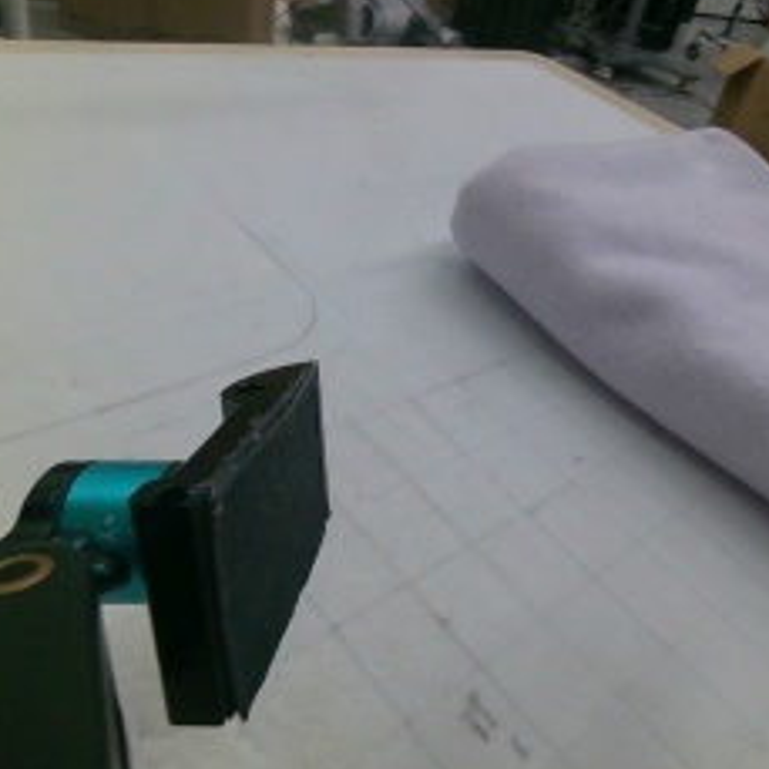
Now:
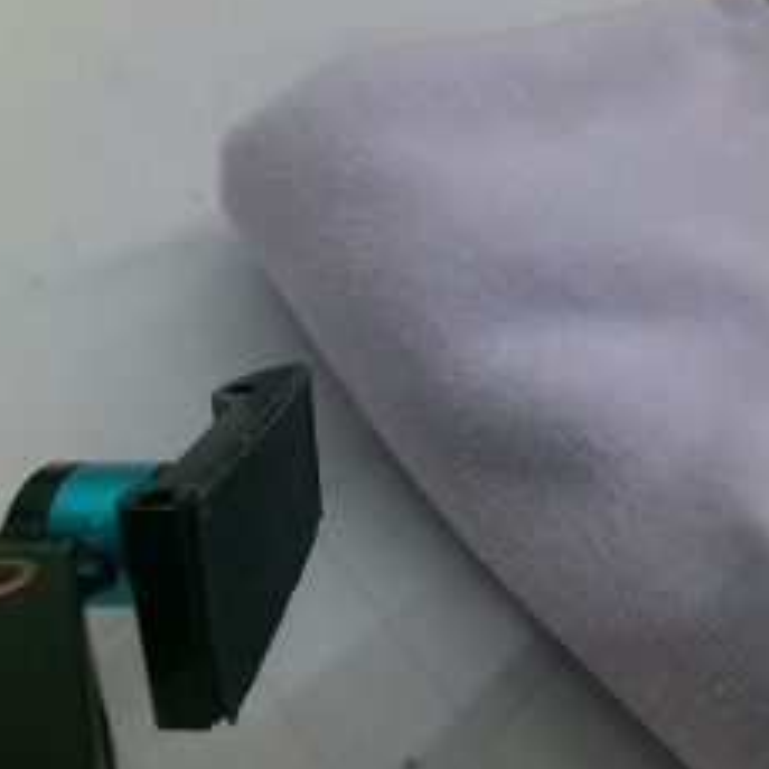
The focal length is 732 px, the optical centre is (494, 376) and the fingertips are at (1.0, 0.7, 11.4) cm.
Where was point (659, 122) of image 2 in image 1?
[674, 190]
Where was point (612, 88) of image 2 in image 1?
[646, 173]
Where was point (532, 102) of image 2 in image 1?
[607, 174]
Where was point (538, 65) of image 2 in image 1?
[607, 159]
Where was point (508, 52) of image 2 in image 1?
[593, 152]
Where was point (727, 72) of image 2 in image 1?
[712, 171]
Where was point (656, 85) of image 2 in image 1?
[671, 174]
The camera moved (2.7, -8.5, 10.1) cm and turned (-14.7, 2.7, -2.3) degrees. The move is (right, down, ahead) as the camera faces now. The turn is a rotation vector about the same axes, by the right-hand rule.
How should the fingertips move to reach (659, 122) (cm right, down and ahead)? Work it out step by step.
Same point in image 1: (674, 190)
Lens distortion: small
Without the rotation = (674, 190) rotated by (14.7, -2.7, 2.3) degrees = (667, -18)
Parallax in y = -18 - 122 = -140 px
Pixels from centre = -18 - 376 = -394 px
Depth = (focal length * move down - pixels from centre * move ahead) / parallax = (732 * (-8.5) - (-394) * 10.1) / (-140) = (-6222 - (-3979.4)) / (-140) = -2242.6 / (-140) = 16.0 cm
Right of the camera = (x - centre x) * depth / focal length = (659 - 494) * 16.0 / 732 = 3.6 cm
Down from the camera = (y - centre y) * depth / focal length = (122 - 376) * 16.0 / 732 = -5.6 cm
Offset = (right, down, depth) - fingertips = (3.6, -5.6, 16.0) - (1.0, 0.7, 11.4) = (2.6, -6.3, 4.6) cm
Is that point where the fingertips would close? no
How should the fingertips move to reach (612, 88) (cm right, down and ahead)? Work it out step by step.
Same point in image 1: (646, 173)
Lens distortion: small
Without the rotation = (646, 173) rotated by (14.7, -2.7, 2.3) degrees = (638, -40)
Parallax in y = -40 - 88 = -128 px
Pixels from centre = -40 - 376 = -416 px
Depth = (focal length * move down - pixels from centre * move ahead) / parallax = (732 * (-8.5) - (-416) * 10.1) / (-128) = (-6222 - (-4201.6)) / (-128) = -2020.4 / (-128) = 15.8 cm
Right of the camera = (x - centre x) * depth / focal length = (612 - 494) * 15.8 / 732 = 2.5 cm
Down from the camera = (y - centre y) * depth / focal length = (88 - 376) * 15.8 / 732 = -6.2 cm
Offset = (right, down, depth) - fingertips = (2.5, -6.2, 15.8) - (1.0, 0.7, 11.4) = (1.5, -6.9, 4.4) cm
Is that point where the fingertips would close? no
